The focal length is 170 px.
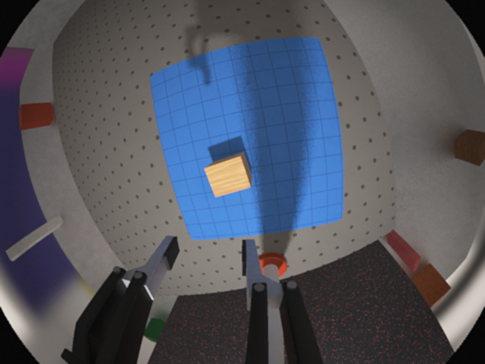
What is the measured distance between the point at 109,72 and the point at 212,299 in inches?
37.07

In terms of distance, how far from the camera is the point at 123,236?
46.3cm

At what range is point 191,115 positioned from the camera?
0.327 m

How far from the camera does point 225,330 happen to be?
0.455 metres

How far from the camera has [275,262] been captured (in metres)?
0.395

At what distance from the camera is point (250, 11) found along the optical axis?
240 millimetres

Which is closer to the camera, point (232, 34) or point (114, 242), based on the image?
point (232, 34)

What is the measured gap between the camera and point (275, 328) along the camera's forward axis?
0.217 metres

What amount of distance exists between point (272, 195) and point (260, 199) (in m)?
0.028

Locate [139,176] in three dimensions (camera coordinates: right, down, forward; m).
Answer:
(-0.266, -0.015, 0.384)

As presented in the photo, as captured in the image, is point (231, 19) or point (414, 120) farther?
point (414, 120)

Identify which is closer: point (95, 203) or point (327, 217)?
point (327, 217)

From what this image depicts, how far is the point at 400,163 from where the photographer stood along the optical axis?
3.043 ft

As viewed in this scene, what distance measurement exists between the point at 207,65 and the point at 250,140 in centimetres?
19.0

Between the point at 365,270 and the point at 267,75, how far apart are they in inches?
26.45

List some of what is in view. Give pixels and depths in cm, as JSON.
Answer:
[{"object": "block", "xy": [229, 174], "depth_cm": 29.3}]

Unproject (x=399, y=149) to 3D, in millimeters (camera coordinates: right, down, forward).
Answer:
(1224, -257, 897)

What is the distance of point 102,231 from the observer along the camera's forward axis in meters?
0.475
